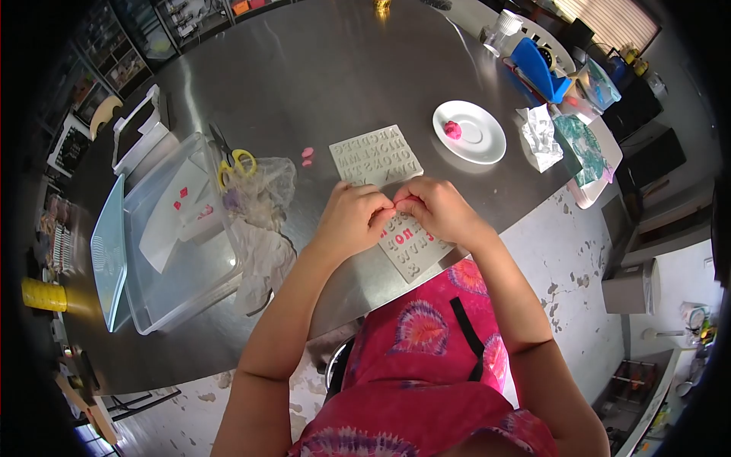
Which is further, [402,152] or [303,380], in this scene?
[303,380]

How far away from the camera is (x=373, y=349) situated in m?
0.39

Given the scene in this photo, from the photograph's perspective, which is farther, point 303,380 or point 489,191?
point 303,380

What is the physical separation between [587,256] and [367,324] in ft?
5.87

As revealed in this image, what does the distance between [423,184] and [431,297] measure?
30.3 centimetres

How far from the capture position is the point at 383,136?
38.0 cm

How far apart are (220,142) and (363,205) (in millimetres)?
342

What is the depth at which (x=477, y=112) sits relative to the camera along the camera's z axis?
40.2cm

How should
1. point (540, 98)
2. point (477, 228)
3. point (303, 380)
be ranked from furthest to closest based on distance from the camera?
point (303, 380)
point (540, 98)
point (477, 228)

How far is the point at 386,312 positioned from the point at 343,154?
12.15 inches

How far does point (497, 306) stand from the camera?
0.27 m

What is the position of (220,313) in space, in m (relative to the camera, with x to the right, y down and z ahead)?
(-0.247, 0.136, 0.301)

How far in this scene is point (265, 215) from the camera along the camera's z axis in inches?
13.04

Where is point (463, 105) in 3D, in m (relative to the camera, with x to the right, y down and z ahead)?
(0.187, -0.255, 0.406)

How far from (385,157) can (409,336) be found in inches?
12.53

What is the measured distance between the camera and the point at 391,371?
316mm

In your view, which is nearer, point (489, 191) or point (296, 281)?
point (296, 281)

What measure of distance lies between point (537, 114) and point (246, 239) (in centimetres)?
65.0

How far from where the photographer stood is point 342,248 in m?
0.27

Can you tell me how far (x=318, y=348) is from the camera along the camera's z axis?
3.243 feet

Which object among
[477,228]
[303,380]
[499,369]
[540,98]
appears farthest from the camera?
[303,380]

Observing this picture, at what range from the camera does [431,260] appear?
33.1cm

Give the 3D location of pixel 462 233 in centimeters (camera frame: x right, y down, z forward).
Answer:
(10.5, 0.5, 26.1)
